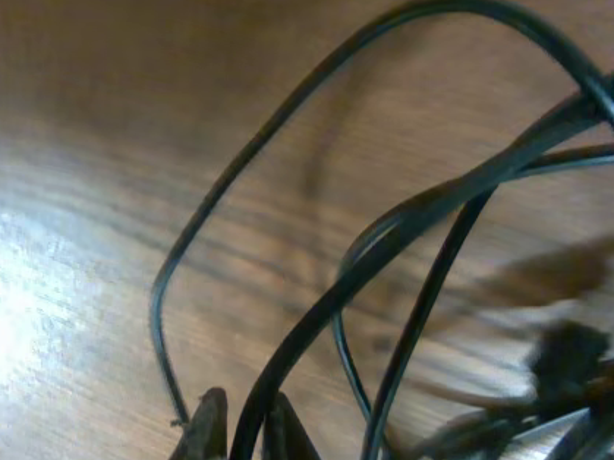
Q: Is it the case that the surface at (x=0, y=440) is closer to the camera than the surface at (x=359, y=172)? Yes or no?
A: No
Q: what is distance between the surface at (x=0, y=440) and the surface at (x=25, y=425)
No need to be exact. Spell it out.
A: Two centimetres
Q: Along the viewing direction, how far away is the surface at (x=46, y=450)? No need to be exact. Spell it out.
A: Nineteen centimetres
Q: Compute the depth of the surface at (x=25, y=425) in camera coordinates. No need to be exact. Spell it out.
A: Nineteen centimetres
